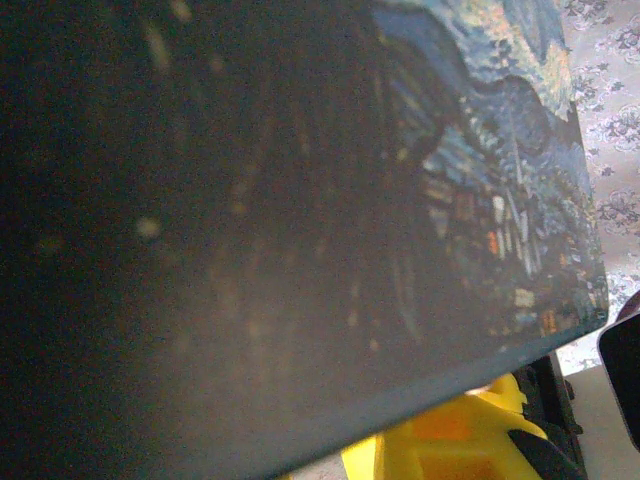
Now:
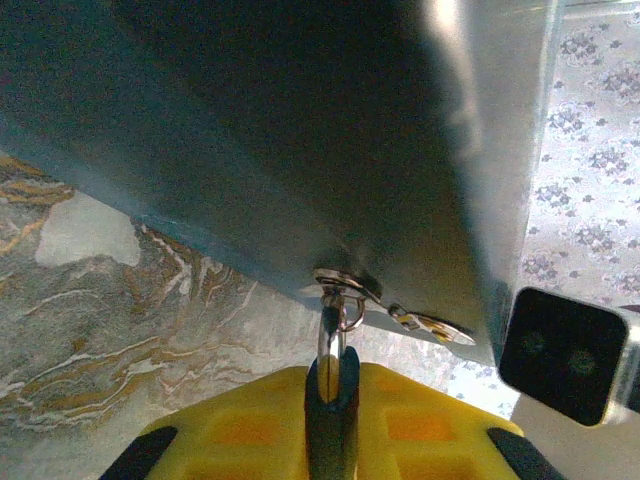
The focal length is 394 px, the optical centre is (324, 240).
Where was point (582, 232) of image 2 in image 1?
out of view
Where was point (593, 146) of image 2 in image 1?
out of view
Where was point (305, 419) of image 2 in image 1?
on the gripper
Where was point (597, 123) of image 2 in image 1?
out of view
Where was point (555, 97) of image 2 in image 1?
[625, 11]
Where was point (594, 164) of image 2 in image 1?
out of view
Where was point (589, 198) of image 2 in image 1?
out of view
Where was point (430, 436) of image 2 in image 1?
on the gripper
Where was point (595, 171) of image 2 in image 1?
out of view
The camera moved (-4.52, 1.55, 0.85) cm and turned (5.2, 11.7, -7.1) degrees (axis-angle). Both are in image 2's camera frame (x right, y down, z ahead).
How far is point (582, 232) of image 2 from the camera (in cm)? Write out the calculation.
Match in image 1: out of view, so can't triangulate
Depth ≈ 58.8 cm
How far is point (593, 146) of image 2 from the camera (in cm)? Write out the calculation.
Match in image 1: out of view, so can't triangulate
Depth ≈ 58.7 cm
